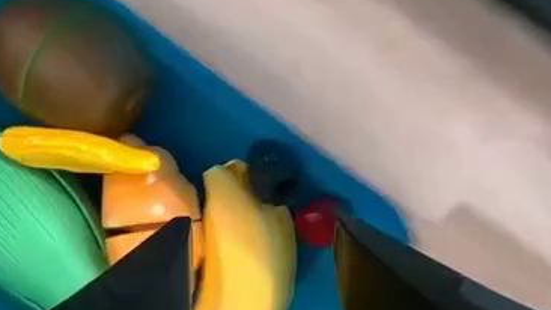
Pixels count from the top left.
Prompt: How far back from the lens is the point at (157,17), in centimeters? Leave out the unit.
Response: 20.8

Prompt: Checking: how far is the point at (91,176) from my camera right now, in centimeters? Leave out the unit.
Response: 19.3

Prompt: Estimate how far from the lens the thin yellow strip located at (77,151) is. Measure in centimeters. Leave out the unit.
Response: 16.9

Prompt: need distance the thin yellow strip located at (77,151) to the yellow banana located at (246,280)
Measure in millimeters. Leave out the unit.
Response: 78

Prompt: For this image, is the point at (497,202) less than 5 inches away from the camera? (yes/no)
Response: no

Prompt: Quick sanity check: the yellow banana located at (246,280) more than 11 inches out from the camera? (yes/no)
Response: no

